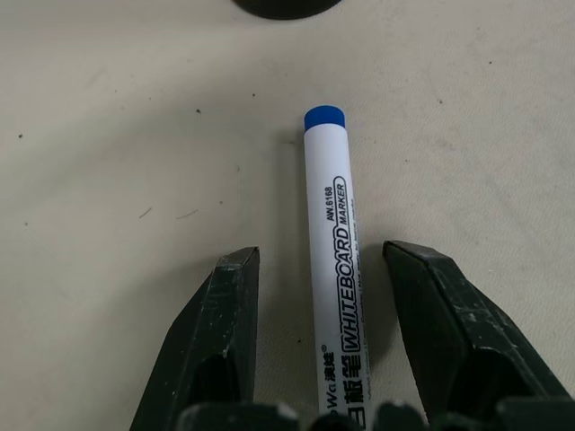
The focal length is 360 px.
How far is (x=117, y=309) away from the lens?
4.43 inches

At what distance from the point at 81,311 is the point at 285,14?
0.14m

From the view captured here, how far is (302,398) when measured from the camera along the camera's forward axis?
0.10 metres

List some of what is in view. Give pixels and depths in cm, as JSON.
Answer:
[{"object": "whiteboard marker", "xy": [330, 260], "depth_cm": 9.6}]

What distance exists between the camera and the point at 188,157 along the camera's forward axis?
12.8 cm

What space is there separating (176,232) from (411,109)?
92 mm

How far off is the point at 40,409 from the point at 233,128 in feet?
0.36

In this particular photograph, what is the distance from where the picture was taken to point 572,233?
0.340 feet

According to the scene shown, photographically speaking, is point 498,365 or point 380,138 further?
point 380,138

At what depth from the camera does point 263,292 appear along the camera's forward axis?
0.11m

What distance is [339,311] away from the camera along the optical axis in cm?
9.2

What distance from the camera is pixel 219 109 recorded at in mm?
134

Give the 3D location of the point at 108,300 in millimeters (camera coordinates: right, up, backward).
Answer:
(-58, -27, -114)

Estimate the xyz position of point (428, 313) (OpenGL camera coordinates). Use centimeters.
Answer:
(3.0, -2.1, -7.5)

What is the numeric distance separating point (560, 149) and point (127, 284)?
14.7 centimetres

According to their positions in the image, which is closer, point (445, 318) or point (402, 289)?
point (445, 318)

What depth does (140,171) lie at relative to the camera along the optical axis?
129 millimetres

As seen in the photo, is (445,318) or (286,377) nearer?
(445,318)
